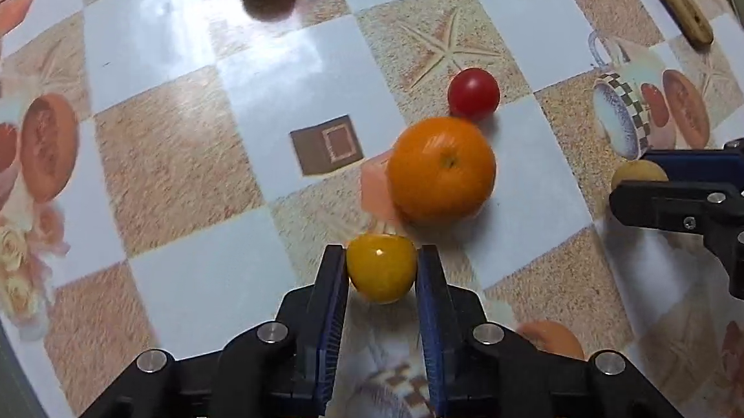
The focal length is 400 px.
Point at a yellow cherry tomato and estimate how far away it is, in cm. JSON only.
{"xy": [379, 262], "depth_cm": 11.3}
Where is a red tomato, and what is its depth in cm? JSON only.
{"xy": [473, 94], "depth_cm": 15.4}
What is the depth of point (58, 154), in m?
0.14
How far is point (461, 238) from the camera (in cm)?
15.4
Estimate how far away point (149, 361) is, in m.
0.07
